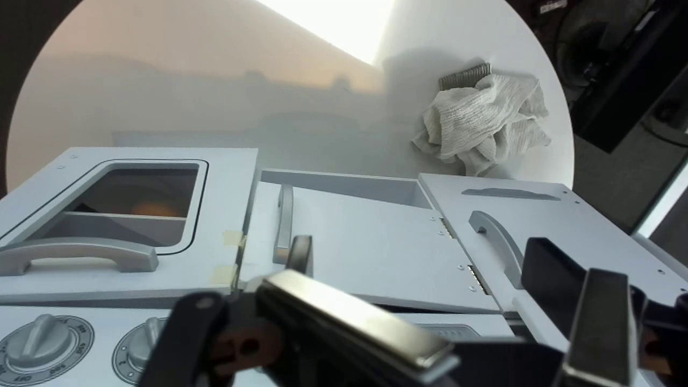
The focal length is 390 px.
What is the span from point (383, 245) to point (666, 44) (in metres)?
1.196

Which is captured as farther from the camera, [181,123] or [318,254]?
[181,123]

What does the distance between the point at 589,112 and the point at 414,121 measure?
3.063ft

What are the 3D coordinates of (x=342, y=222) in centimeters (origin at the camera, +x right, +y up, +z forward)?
(-0.4, -3.1, 44.2)

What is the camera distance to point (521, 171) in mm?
688

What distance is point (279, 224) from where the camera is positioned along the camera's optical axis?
1.179 feet

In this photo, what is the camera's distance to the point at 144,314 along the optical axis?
30.1 centimetres

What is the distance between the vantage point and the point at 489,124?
58.9 centimetres

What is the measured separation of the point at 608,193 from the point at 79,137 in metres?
1.834

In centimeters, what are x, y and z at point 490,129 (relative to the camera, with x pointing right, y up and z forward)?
(21.8, 9.9, 59.4)

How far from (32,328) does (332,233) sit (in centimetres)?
25.6

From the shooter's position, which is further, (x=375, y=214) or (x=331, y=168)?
(x=331, y=168)

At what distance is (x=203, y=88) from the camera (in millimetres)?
575

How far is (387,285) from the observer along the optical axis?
36.5 centimetres

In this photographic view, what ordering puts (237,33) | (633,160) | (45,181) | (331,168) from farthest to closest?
(633,160), (331,168), (237,33), (45,181)

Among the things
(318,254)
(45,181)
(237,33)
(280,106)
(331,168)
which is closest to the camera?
(318,254)

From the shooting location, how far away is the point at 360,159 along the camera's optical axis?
66.3cm

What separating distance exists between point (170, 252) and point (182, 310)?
0.259m

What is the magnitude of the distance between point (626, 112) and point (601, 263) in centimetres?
91.5

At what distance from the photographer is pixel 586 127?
1.262 m

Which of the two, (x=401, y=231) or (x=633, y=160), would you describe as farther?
(x=633, y=160)

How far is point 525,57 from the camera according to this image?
1.975 feet

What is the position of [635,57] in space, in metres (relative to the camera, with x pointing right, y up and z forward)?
(0.868, 0.414, 1.184)
